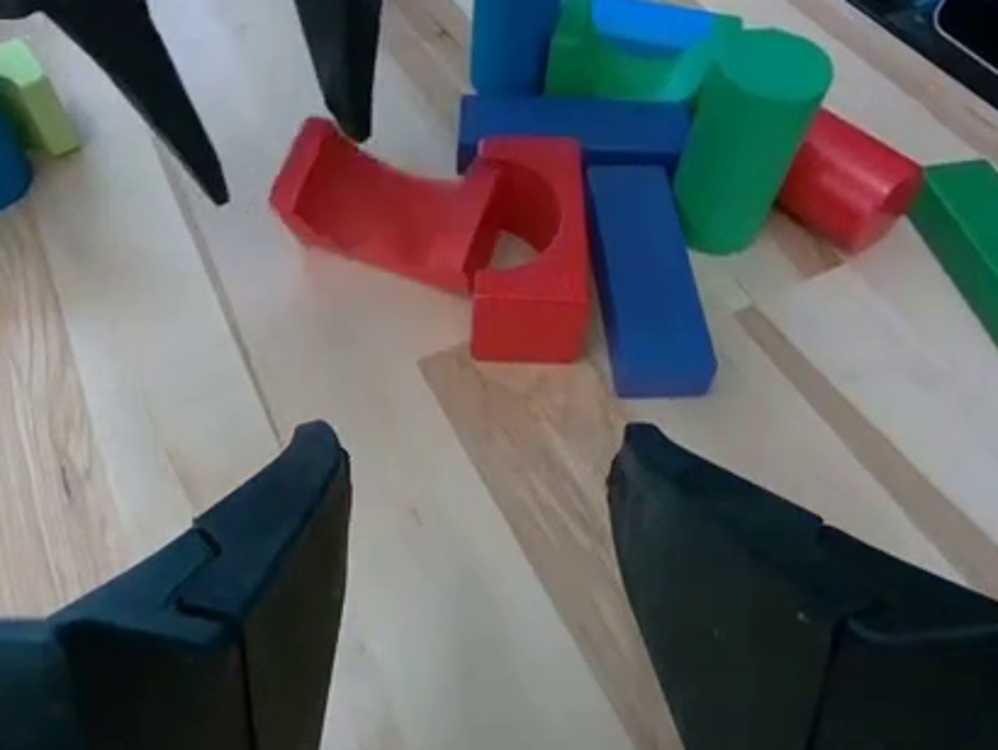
On the horizontal axis of the image, the red block seen at (853, 183) is positioned relative to the gripper on the right.
The vertical direction in the image that takes the gripper away from the red block seen at (853, 183) is down.
